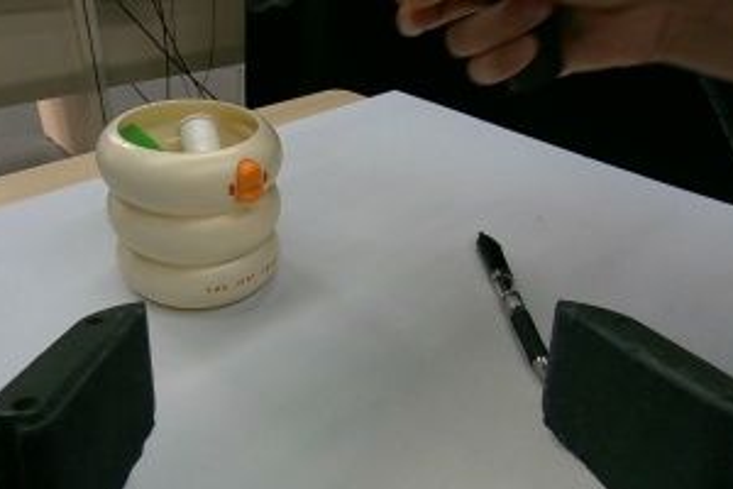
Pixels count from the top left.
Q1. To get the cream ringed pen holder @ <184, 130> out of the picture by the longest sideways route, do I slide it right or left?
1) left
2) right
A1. 2

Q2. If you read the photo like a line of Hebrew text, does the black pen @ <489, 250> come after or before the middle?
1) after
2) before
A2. 2

